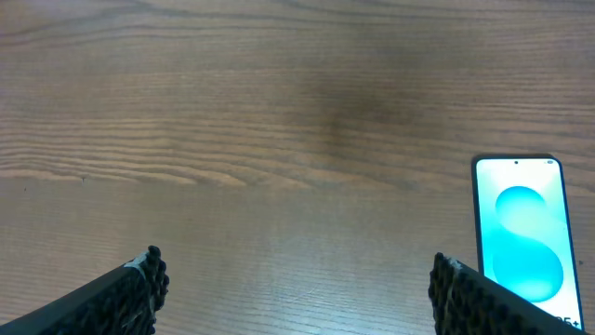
Operator: My fingers vs the phone: how far apart, left to right? (Unit: m) Round it.
Robot: 0.20 m right.
Operator: Report the distance the phone lies ahead of the fingertips along the gripper's heading. (Unit: m) Round it.
Robot: 0.14 m.
